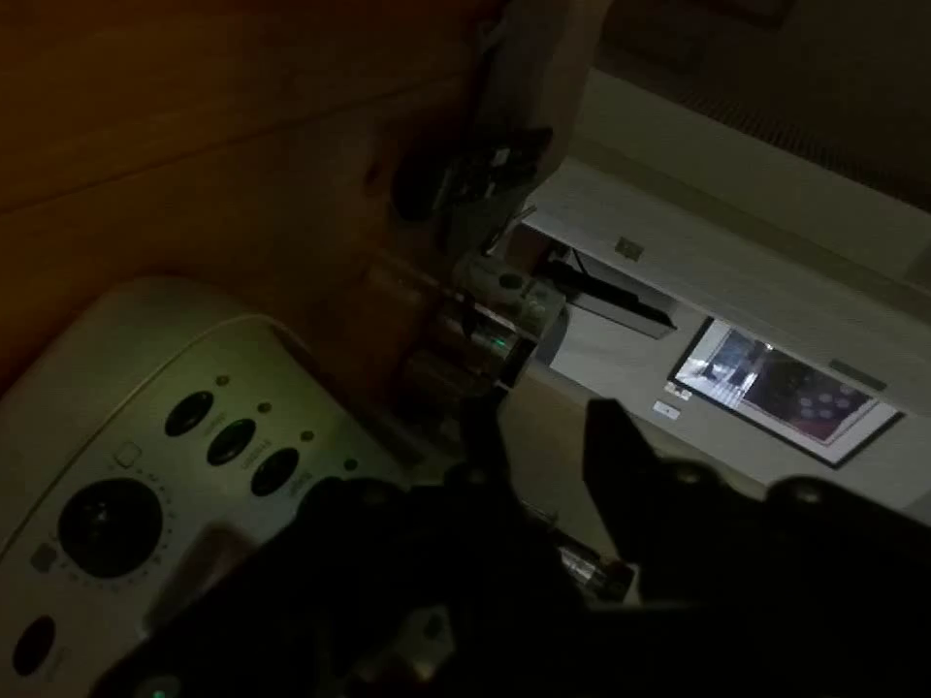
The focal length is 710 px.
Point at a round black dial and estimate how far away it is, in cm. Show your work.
Pixel: (110, 527)
Opposite edges: (78, 492), (146, 559)
Apparent span = √((146 − 78)² + (559 − 492)²) = 95 px
Real span ≈ 2.6 cm
Distance from the camera = focal length × real span / apparent span = 710 × 2.6 / 95 = 19.4 cm
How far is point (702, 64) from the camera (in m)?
1.99
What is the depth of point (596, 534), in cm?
73.0
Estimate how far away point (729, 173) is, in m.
1.64
